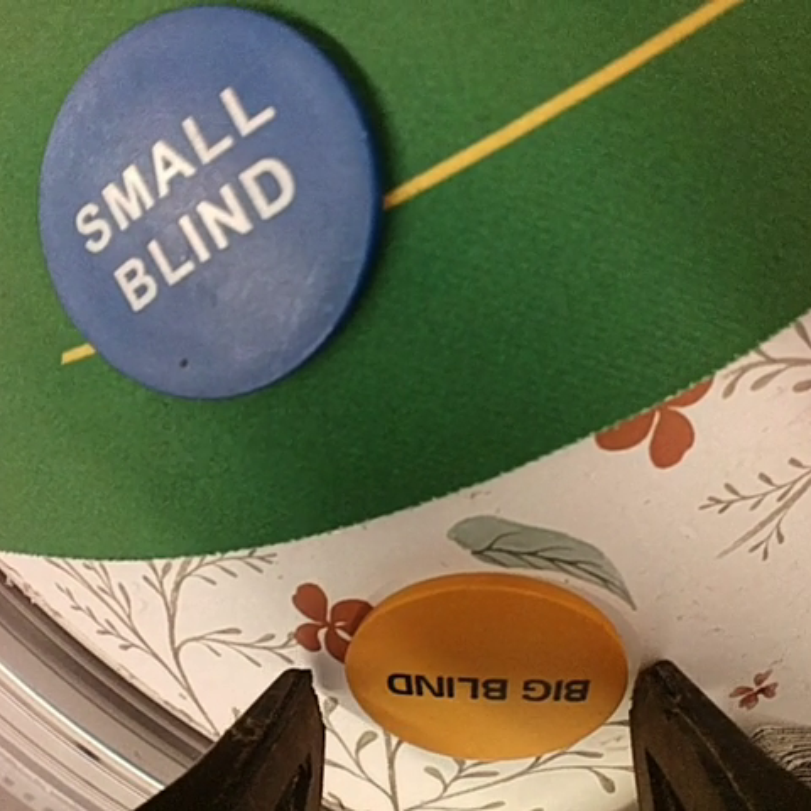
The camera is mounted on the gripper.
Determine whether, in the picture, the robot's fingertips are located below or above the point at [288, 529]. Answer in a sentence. The robot's fingertips appear below the point at [288, 529] in the picture.
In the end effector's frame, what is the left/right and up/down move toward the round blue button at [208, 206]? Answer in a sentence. 0.031 m left and 0.082 m up should do it.
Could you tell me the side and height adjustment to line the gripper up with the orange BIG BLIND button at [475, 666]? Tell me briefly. 0.000 m left and 0.010 m up.
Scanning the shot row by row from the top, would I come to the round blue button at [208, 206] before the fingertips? Yes.
